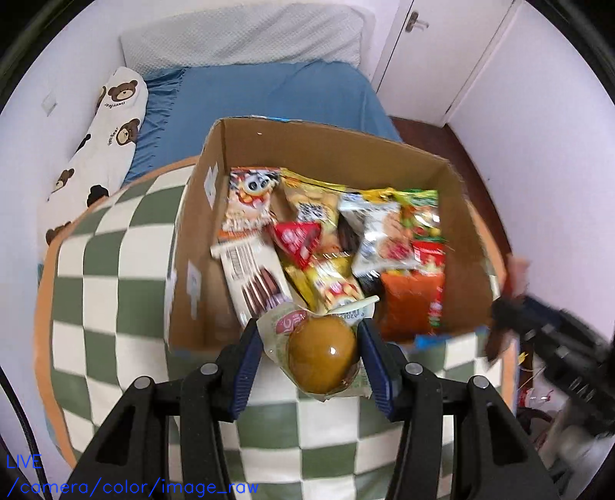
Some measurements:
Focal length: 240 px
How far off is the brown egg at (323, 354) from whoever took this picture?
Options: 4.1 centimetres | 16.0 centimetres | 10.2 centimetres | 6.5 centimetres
10.2 centimetres
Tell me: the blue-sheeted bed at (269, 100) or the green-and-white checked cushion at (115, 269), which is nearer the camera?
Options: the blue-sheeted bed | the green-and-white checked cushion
the green-and-white checked cushion
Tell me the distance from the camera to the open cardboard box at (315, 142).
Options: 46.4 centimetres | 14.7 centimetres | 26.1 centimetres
26.1 centimetres
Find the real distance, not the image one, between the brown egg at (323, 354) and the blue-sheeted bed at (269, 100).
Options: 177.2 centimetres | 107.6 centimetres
107.6 centimetres
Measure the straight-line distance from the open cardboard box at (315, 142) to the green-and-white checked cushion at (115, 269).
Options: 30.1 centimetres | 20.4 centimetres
30.1 centimetres
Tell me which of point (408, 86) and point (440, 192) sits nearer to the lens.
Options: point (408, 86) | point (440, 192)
point (440, 192)
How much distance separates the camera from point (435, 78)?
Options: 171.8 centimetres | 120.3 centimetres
120.3 centimetres
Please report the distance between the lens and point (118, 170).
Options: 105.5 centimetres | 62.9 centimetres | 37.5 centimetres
62.9 centimetres
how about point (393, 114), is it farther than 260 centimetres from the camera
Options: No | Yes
No
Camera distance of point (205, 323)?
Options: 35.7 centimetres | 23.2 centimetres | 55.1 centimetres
23.2 centimetres
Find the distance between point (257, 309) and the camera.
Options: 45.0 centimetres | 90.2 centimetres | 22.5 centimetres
22.5 centimetres
